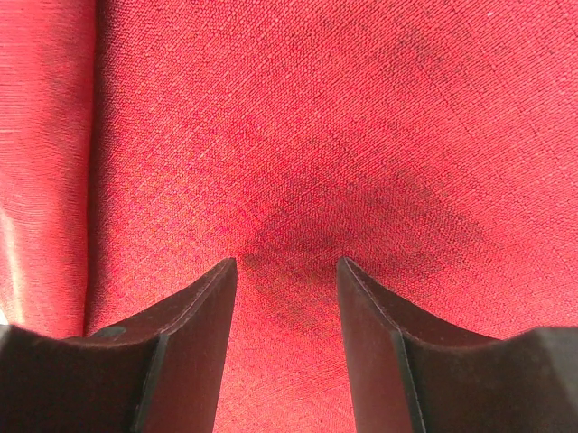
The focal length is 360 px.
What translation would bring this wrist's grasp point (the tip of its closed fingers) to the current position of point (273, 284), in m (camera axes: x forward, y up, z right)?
(0.017, -0.011, -0.006)

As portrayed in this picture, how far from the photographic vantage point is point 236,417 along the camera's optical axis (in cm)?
22.3

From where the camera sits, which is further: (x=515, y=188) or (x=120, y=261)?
(x=120, y=261)

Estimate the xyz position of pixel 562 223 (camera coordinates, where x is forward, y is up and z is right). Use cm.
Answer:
(12.1, -0.1, 9.4)

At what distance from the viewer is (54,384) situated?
41 millimetres

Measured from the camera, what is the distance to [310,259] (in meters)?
0.154

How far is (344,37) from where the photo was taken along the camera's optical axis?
0.112 m

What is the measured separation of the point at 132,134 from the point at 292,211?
0.075m

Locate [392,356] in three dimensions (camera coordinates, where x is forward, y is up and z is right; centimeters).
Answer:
(7.0, -2.7, 2.0)

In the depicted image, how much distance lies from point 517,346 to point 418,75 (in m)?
0.097

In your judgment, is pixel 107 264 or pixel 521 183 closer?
pixel 521 183

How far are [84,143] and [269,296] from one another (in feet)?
0.347

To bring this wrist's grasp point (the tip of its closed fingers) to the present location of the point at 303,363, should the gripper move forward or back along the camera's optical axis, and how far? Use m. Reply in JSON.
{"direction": "forward", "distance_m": 0.036}

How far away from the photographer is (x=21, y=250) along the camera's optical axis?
16.7 centimetres

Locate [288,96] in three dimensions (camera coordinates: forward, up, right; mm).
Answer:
(126, 44, 0)

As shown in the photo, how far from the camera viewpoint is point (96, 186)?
16.5 centimetres

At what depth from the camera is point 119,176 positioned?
160 millimetres

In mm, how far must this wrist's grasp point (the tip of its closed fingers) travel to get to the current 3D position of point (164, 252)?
65

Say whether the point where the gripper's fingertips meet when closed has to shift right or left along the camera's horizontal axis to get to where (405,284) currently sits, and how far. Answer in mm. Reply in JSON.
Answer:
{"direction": "right", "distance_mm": 50}

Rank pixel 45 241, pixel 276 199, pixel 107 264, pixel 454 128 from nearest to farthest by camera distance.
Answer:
1. pixel 454 128
2. pixel 276 199
3. pixel 45 241
4. pixel 107 264

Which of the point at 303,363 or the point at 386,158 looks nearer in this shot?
the point at 386,158

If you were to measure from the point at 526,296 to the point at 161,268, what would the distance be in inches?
6.44

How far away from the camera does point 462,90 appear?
111 millimetres

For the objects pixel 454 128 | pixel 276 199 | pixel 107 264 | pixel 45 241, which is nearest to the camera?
pixel 454 128

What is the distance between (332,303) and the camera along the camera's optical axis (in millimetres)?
162

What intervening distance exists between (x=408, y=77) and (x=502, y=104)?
1.19 inches

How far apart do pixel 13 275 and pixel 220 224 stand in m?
0.113
